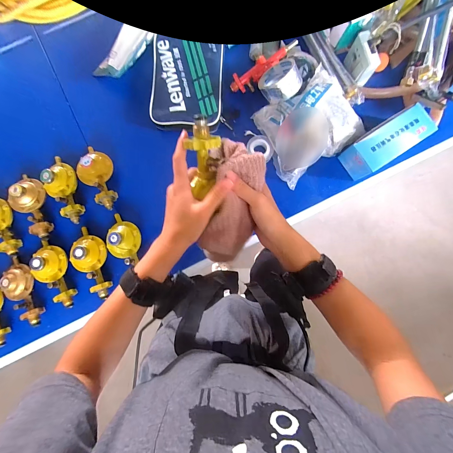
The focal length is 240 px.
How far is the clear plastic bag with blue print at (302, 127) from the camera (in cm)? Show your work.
Opposite edges: (277, 174), (357, 114)
Physical size parallel to the image plane ~ 23.6 cm
Apparent size = sqrt((357 - 277)**2 + (174 - 114)**2) = 100 px
Distance = focal length * physical size / apparent size = 240 * 23.6 / 100 = 56.6 cm
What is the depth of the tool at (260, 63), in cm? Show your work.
Opposite edges: (230, 88), (298, 41)
Physical size parallel to the image plane ~ 20.1 cm
Apparent size = sqrt((298 - 230)**2 + (88 - 41)**2) = 83 px
Distance = focal length * physical size / apparent size = 240 * 20.1 / 83 = 58.1 cm
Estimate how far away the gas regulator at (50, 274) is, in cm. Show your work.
Opposite edges: (48, 244), (66, 307)
Physical size parallel to the image plane ~ 15.0 cm
Apparent size = sqrt((66 - 48)**2 + (307 - 244)**2) = 66 px
Distance = focal length * physical size / apparent size = 240 * 15.0 / 66 = 54.5 cm
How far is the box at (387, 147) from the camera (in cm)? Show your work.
Opposite edges: (345, 170), (428, 115)
Physical size parallel to the image plane ~ 23.5 cm
Apparent size = sqrt((428 - 345)**2 + (170 - 115)**2) = 100 px
Distance = focal length * physical size / apparent size = 240 * 23.5 / 100 = 56.4 cm
